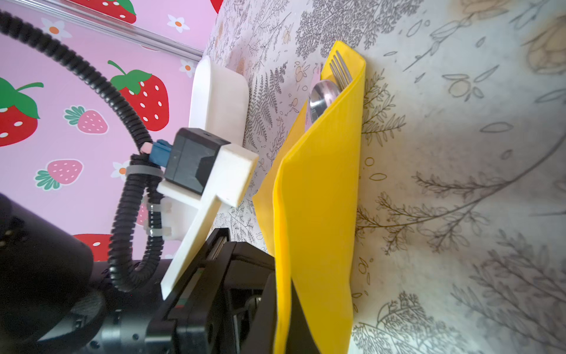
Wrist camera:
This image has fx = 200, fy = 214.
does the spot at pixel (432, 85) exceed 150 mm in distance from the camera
no
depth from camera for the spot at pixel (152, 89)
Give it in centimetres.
about 66.6 cm
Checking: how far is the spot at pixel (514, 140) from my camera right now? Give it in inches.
about 3.1 in
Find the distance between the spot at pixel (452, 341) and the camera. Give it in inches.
about 3.6 in
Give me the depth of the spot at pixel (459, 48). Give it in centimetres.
about 9.6 cm
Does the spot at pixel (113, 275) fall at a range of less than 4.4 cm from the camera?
no
